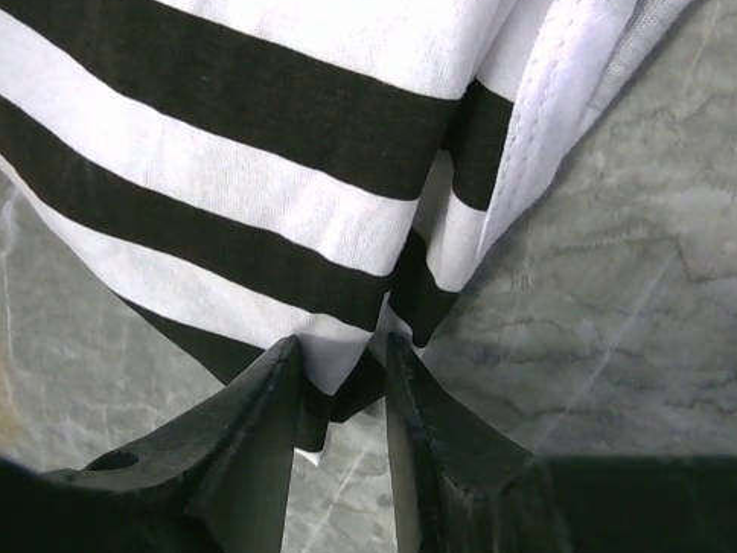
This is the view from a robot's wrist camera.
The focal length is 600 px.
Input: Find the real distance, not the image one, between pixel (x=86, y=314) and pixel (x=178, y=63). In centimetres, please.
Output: 14.1 centimetres
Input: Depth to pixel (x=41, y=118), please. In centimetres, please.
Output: 15.7 centimetres
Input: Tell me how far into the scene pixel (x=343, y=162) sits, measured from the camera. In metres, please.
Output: 0.118 metres
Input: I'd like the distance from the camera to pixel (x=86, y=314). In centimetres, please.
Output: 23.5 centimetres
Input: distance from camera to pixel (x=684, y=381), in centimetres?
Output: 11.5 centimetres
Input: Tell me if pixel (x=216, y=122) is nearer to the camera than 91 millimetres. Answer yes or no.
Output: No
